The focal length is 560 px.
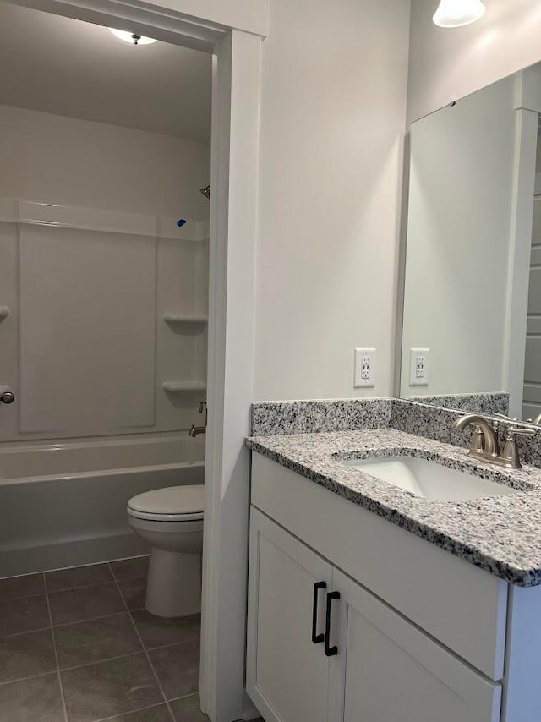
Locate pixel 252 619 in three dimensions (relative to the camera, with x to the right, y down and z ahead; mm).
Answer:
(-53, 748, 1608)

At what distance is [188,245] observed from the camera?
3508 millimetres

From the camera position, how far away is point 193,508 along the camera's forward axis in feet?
7.43

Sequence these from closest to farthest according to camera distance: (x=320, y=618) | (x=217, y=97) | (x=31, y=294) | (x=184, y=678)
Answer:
(x=320, y=618) → (x=217, y=97) → (x=184, y=678) → (x=31, y=294)

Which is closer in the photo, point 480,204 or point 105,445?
point 480,204

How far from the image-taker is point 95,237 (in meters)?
3.26

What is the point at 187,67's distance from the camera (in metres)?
2.46

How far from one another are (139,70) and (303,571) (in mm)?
2260

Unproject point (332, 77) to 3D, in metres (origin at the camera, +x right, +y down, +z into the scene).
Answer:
(0.19, -0.85, 1.66)

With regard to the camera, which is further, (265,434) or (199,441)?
(199,441)

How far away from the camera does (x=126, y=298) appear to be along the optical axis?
335 centimetres

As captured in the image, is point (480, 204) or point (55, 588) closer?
point (480, 204)

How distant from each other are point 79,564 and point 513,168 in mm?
2533

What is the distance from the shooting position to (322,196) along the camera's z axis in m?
1.67

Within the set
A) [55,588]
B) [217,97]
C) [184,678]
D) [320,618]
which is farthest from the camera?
[55,588]

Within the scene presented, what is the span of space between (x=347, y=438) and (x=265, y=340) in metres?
0.38

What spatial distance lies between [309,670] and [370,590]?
358 millimetres

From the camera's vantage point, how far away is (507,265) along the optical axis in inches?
58.2

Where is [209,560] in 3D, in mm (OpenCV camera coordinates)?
(-183, 598, 1662)

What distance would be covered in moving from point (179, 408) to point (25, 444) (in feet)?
3.02

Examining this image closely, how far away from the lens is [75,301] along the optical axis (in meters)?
3.23

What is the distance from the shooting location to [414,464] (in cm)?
153

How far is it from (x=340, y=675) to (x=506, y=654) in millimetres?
497
